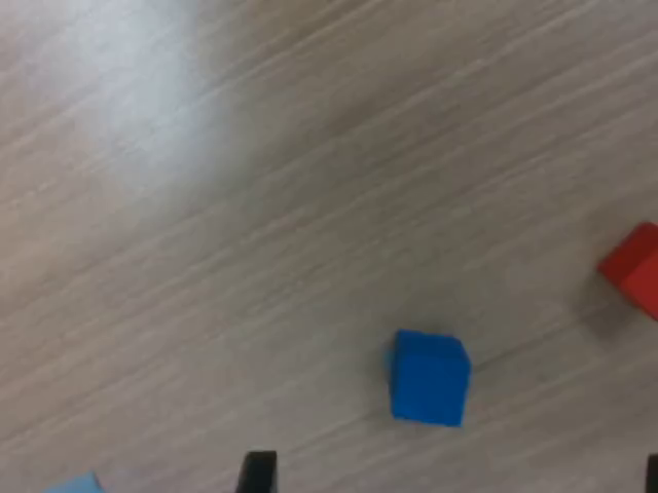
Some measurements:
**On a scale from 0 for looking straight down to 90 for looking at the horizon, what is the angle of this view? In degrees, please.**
10°.

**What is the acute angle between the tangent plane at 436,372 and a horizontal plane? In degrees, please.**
10°.

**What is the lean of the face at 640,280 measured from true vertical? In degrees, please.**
79°.

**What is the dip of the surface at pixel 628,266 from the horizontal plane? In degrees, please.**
90°.

